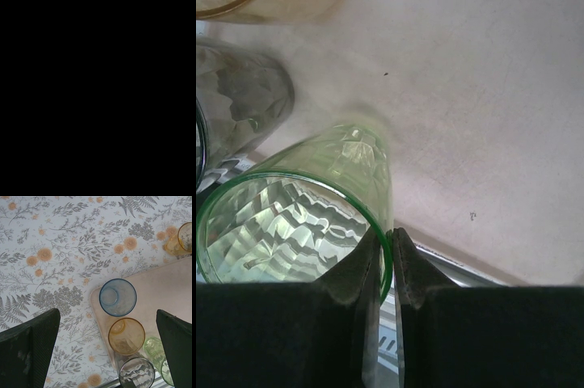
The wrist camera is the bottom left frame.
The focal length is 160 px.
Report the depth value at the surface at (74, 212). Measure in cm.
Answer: Roughly 47.5cm.
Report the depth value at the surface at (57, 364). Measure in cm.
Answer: Roughly 46.9cm.
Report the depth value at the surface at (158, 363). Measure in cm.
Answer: Roughly 34.5cm.
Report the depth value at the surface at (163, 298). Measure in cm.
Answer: Roughly 48.9cm.
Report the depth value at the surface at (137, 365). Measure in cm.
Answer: Roughly 34.5cm.
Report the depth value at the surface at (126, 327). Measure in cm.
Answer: Roughly 35.2cm.
